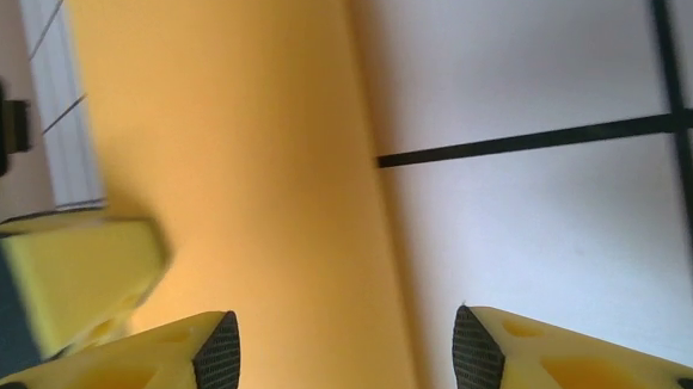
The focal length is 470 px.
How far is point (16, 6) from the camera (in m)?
0.66
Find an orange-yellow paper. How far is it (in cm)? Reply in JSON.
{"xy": [232, 136], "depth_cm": 13.3}
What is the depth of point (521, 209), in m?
0.12
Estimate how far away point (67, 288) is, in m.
0.12
